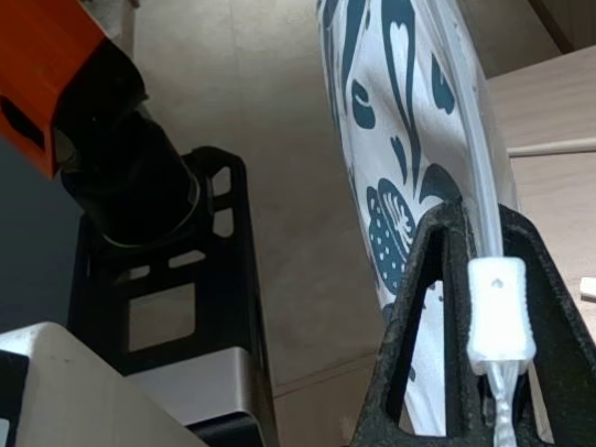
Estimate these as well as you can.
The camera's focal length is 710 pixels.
When the point at (286, 14) and the point at (252, 358) are compared by distance to the camera, the closer is the point at (252, 358).
Taking depth into account, the point at (187, 105) and the point at (252, 358) are 1.49 metres apart.
The distance from the camera to the point at (187, 105) is 1.94 metres.
From the viewpoint of this photo, the point at (126, 4) is 2.28 metres away.
The vector from the point at (187, 366) to the point at (126, 4) has a length of 1.94 metres.
In this image, the depth of the point at (258, 36) is roughly 2.01 metres.
The point at (15, 109) lies at roughly 0.49 metres from the camera.
